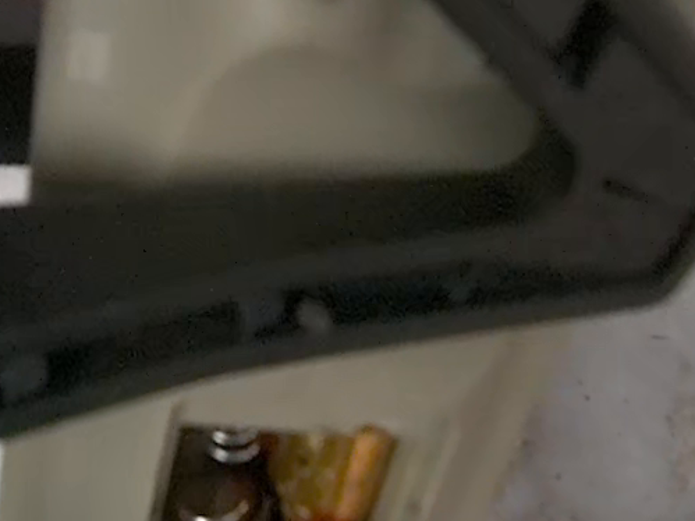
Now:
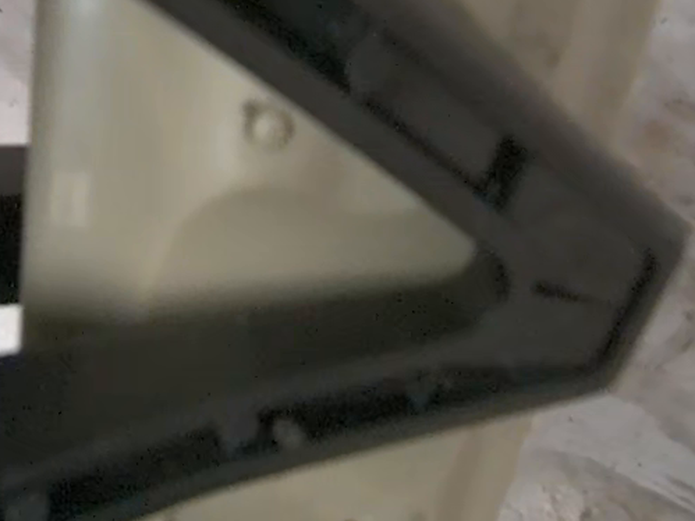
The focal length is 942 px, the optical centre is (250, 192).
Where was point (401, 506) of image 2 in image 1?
moved
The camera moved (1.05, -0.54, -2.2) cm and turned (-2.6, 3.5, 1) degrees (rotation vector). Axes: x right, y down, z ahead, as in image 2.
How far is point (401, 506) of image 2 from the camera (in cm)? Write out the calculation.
Match in image 1: it moved, so can't triangulate
Estimated depth ~ 8.2 cm
